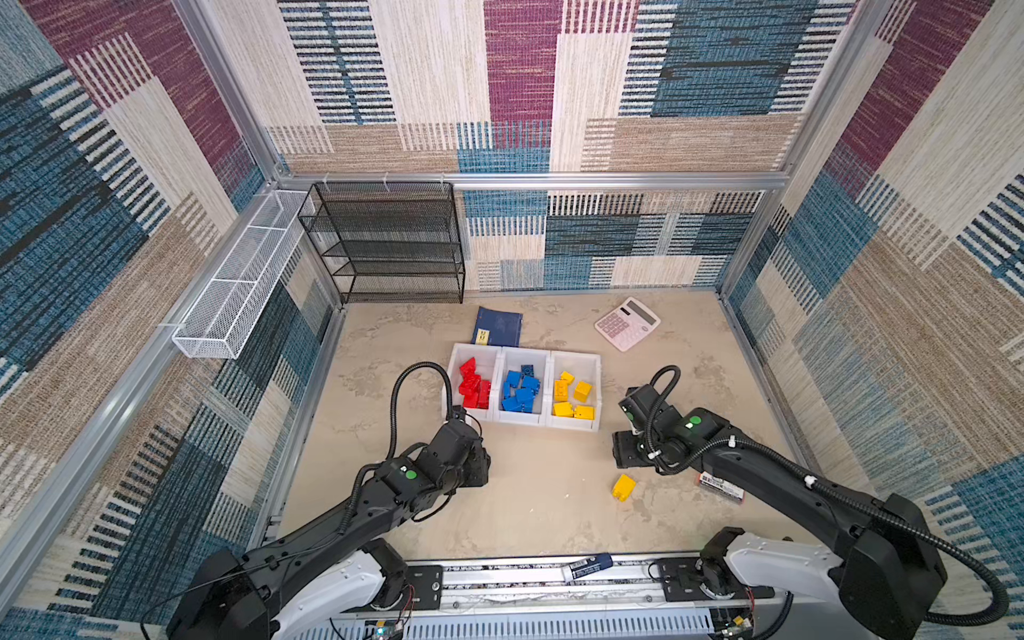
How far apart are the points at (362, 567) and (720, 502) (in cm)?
69.7
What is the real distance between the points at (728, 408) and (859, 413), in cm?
24.7
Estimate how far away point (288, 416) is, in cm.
100.2
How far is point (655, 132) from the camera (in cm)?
89.4
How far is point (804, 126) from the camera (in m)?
0.875
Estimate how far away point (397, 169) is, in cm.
94.9
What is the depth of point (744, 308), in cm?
118.1
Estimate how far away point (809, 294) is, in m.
0.915
